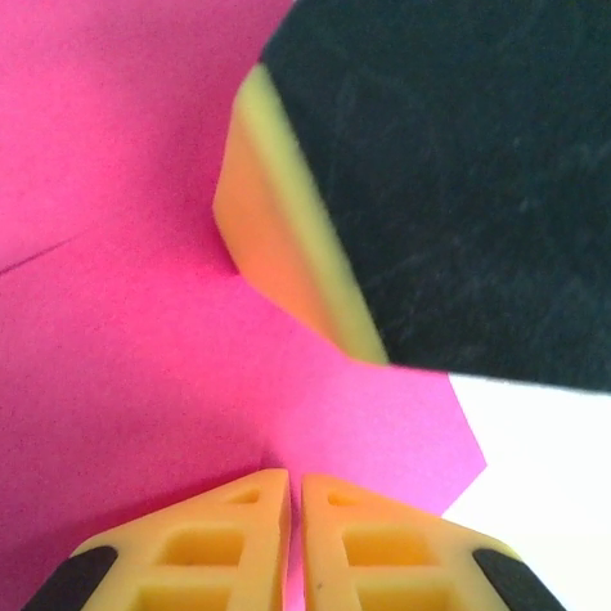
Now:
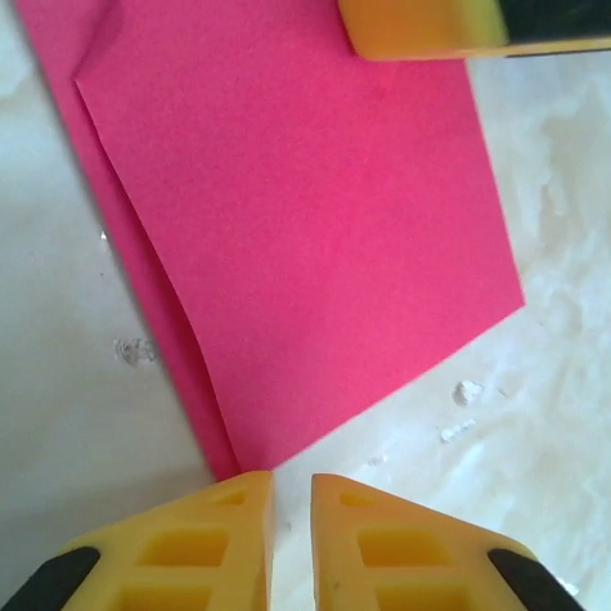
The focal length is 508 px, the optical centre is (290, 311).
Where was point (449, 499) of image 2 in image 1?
out of view
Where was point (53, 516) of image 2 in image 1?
out of view
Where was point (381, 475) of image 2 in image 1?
out of view
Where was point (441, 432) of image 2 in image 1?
out of view
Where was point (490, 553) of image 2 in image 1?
on the gripper
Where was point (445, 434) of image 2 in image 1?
out of view
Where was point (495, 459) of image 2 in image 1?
out of view
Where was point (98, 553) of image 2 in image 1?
on the gripper
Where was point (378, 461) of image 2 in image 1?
out of view
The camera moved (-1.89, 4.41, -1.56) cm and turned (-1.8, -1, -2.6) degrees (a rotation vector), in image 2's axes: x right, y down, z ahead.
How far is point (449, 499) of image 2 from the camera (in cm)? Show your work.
Match in image 1: out of view, so can't triangulate
Depth ≈ 12.9 cm
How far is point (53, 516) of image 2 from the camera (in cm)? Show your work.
Match in image 1: out of view, so can't triangulate
Depth ≈ 8.5 cm
